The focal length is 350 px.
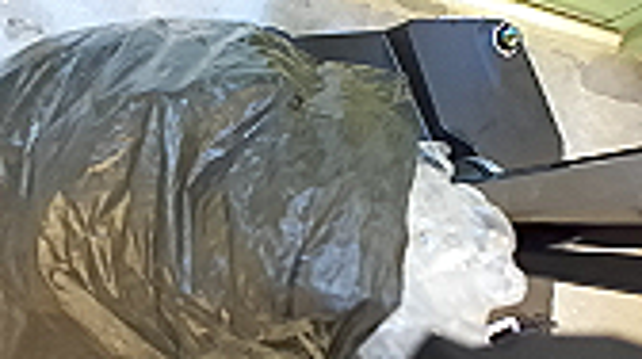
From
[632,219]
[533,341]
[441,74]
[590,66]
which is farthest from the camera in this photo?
[590,66]

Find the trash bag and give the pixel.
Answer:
(219, 192)

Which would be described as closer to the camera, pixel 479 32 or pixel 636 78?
pixel 479 32

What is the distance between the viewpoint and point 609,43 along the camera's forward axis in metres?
1.070

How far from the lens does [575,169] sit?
0.230 metres

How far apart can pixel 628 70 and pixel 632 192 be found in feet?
3.973

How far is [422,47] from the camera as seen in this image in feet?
1.797

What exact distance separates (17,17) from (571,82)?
4.368ft

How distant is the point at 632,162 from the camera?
20.7 cm

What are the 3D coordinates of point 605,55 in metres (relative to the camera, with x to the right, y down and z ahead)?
(0.872, -0.382, 1.059)

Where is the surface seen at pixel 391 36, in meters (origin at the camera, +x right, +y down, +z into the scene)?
(0.118, -0.240, 0.577)

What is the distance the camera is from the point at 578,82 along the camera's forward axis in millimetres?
1017

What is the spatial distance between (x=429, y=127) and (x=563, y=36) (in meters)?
0.811

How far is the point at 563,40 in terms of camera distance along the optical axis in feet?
3.342

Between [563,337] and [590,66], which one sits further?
[590,66]

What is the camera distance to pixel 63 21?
0.642 metres

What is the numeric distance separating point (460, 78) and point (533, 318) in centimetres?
39.2

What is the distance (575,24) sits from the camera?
1.030 metres
